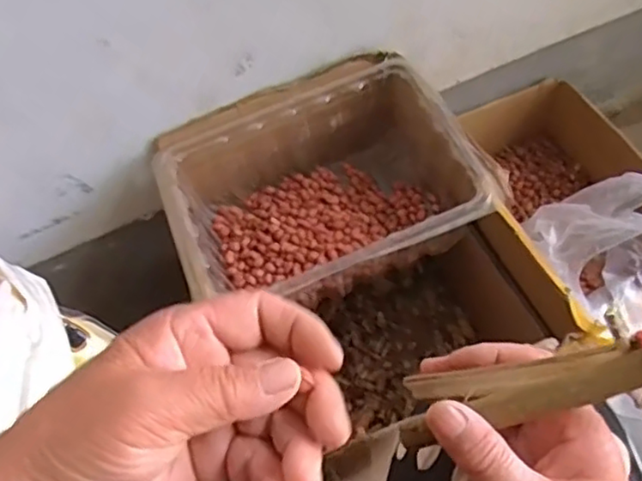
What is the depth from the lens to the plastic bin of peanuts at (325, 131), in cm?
72.4
